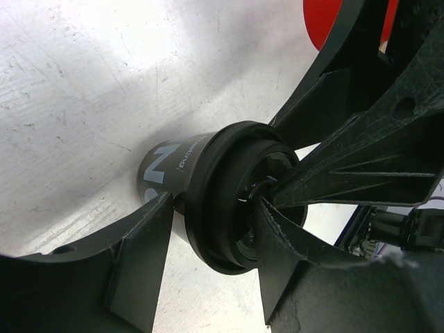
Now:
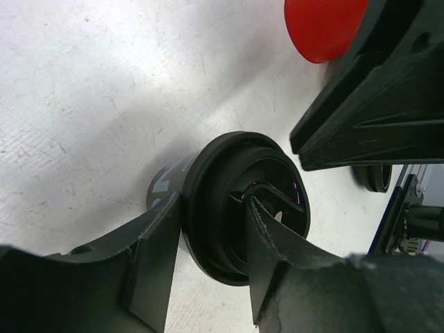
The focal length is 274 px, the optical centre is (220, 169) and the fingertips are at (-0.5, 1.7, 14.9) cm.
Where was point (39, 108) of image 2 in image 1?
[41, 19]
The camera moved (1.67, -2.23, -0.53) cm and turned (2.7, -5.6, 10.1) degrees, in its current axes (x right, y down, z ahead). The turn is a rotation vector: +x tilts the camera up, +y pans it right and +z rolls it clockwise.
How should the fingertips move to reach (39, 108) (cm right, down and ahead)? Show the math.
Same point in image 1: (41, 19)
Lens distortion: small
Corrected for the turn = (41, 19) rotated by (-2.7, 5.6, -10.1) degrees = (60, 72)
Shift in y = 72 − 108 = -36 px
Pixels from centre = 72 − 169 = -97 px
Depth = (focal length × move down − pixels from centre × move ahead) ÷ shift = (274 × (-2.23) − (-97) × (-0.53)) ÷ (-36) = (-611.02 − 51.41) ÷ (-36) = -662.43 ÷ (-36) = 18.4 cm
Right of the camera ≈ -12.3 cm
Down from the camera ≈ -4.2 cm
From the fingertips = (right, down, depth) − fingertips = (-12.3, -4.2, 18.4) − (-0.5, 1.7, 14.9) = (-11.8, -5.9, 3.5) cm
Would closing now pinch that exact spot? no
